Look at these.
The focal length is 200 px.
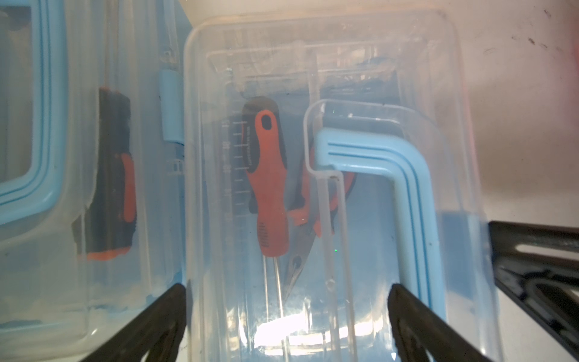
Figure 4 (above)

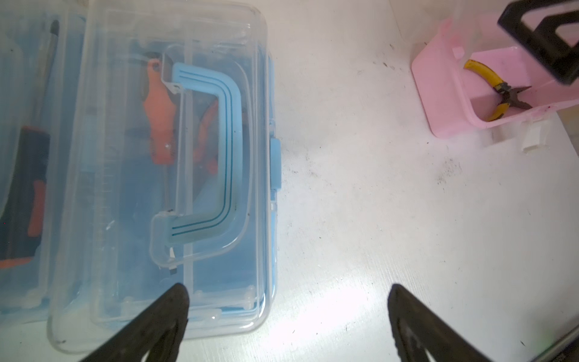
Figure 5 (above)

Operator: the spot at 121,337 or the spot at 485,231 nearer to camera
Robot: Closer: the spot at 121,337
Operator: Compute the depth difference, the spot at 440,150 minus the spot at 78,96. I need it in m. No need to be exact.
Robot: Around 0.19 m deeper.
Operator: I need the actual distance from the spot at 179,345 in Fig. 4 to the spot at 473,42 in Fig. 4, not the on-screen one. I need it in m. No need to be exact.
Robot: Around 0.36 m.
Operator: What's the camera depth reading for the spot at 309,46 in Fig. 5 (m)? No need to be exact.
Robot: Around 0.32 m.
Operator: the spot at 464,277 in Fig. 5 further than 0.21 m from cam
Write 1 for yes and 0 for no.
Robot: 1
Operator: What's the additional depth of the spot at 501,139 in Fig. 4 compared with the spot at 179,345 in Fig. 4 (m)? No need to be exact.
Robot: Close to 0.13 m.
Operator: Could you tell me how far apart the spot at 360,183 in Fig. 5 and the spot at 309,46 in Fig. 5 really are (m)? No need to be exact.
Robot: 0.22 m
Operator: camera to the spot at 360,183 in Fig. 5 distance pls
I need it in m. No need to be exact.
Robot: 0.30 m from the camera.
